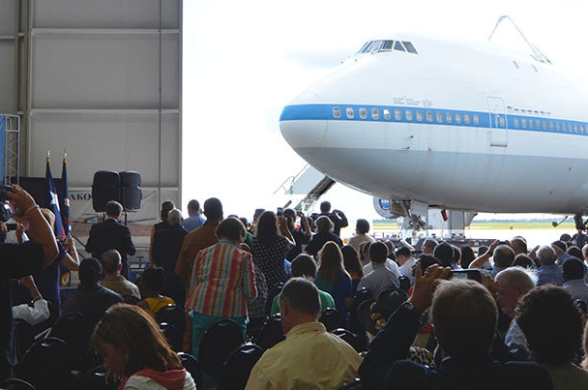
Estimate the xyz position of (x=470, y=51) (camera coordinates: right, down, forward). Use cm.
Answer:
(321, -264, 1568)

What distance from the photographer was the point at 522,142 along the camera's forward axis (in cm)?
1553

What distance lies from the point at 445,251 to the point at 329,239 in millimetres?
1198

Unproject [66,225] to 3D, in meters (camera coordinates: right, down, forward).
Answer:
(-2.78, 0.37, 9.89)

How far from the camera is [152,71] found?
12.5m

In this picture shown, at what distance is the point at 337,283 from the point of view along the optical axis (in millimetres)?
5994

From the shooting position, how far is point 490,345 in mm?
2254

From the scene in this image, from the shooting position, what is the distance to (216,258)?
5.07m

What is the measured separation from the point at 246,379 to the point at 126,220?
8.15 meters

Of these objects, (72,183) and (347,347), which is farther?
(72,183)

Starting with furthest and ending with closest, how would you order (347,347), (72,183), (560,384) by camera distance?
(72,183)
(347,347)
(560,384)

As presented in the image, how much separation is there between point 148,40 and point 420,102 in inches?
186

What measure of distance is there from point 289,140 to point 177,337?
28.8 ft

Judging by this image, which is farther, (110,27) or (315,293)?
(110,27)

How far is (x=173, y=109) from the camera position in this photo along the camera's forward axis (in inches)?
491

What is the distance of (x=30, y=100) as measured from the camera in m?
12.2

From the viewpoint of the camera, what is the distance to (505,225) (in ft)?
157

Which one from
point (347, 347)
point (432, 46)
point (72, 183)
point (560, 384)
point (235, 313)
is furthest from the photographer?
point (432, 46)

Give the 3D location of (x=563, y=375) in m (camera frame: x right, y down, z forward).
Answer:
(0.79, 0.53, 2.55)

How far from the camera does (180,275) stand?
619cm

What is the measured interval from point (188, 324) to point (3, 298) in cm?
289

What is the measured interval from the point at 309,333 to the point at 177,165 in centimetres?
965

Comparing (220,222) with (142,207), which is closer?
(220,222)
